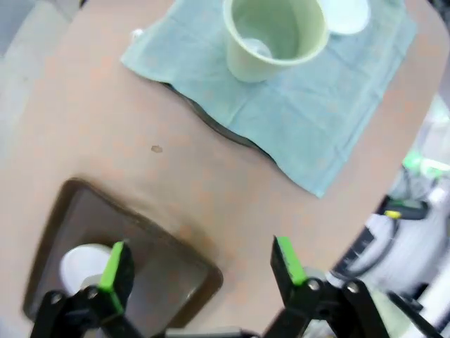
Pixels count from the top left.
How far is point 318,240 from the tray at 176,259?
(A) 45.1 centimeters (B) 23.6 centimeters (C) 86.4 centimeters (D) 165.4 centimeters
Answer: (B) 23.6 centimeters
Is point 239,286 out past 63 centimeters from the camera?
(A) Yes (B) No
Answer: (B) No
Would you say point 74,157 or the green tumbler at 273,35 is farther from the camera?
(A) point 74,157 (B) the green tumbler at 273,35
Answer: (A) point 74,157
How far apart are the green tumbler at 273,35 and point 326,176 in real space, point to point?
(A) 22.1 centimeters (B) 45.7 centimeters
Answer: (A) 22.1 centimeters
